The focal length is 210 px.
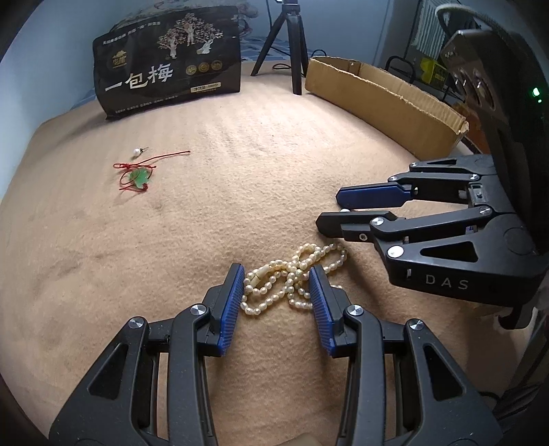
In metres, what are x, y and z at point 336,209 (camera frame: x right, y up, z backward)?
(0.047, 0.006, -0.159)

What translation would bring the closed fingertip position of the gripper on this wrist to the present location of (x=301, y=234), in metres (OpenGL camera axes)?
(0.018, 0.023, -0.012)

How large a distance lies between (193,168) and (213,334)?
145mm

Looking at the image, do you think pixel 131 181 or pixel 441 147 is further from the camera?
pixel 441 147

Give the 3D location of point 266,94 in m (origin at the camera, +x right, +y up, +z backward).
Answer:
(-0.014, 0.191, -0.291)

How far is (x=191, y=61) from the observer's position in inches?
9.10

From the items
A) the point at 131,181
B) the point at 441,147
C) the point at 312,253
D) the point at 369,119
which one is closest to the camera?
the point at 312,253

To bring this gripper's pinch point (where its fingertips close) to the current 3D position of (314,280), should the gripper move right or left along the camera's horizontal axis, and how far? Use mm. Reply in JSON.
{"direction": "right", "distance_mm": 20}

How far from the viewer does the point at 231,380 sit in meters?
0.085

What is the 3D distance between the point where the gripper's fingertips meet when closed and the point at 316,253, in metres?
0.029

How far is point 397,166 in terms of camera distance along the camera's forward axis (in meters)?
0.203

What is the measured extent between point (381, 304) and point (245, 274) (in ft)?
0.292

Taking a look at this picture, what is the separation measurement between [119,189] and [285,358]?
187 mm

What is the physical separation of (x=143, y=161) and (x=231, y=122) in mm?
108

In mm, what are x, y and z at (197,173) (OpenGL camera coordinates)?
(-67, 38, -171)

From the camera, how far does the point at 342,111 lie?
27.4cm

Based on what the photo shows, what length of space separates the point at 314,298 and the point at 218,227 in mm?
79

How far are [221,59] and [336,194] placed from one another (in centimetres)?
26.4

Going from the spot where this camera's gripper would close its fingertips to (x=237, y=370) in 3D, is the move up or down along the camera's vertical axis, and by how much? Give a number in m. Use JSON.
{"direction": "down", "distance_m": 0.046}

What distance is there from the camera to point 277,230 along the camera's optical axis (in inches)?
5.61

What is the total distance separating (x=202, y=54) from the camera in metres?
0.230

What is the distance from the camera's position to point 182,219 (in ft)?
0.465

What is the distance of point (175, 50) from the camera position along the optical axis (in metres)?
0.212

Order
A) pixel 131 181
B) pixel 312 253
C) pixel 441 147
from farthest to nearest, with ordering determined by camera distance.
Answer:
pixel 441 147 > pixel 131 181 > pixel 312 253

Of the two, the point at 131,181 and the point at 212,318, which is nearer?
the point at 212,318

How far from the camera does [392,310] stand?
4.43 inches

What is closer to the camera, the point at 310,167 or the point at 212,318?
the point at 212,318
